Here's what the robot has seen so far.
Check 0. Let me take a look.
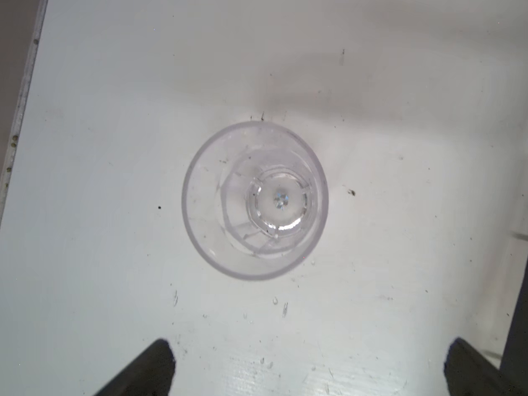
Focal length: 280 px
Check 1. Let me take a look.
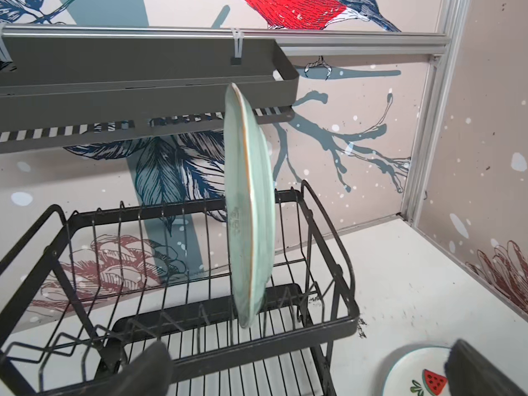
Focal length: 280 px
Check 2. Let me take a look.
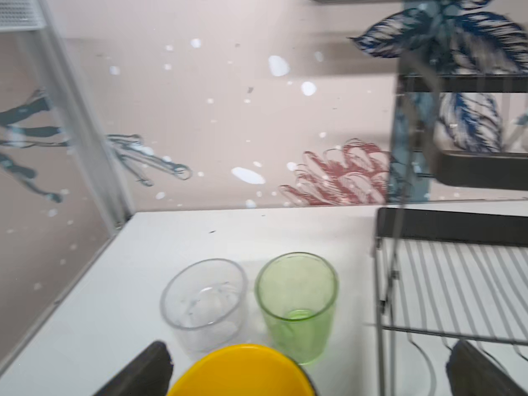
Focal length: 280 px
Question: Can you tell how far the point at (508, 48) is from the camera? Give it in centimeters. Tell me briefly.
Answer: About 40.1 centimeters from the camera.

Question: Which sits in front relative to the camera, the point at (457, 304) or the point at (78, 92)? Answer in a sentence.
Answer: It looks like the point at (457, 304) is nearer.

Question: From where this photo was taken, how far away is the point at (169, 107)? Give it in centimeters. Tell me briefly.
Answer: 53.5 centimeters.

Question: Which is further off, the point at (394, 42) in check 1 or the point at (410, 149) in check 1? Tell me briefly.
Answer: The point at (410, 149) in check 1, by depth.

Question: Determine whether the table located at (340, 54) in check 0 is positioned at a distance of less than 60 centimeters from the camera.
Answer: Yes.

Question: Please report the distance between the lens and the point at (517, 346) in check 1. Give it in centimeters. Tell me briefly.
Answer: Close to 41.6 centimeters.

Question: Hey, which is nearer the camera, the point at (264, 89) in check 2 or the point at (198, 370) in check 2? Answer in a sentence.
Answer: That's the point at (198, 370) in check 2.

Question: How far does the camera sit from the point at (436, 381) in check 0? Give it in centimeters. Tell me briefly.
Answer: Maybe 21.3 centimeters.

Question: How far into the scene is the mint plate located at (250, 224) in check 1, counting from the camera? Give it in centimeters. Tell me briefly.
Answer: Roughly 17.8 centimeters from the viewpoint.

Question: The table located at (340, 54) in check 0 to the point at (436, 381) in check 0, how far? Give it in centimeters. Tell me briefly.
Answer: 26.7 centimeters or so.

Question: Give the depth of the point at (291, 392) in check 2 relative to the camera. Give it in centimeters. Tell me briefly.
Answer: Depth: 20.8 centimeters.

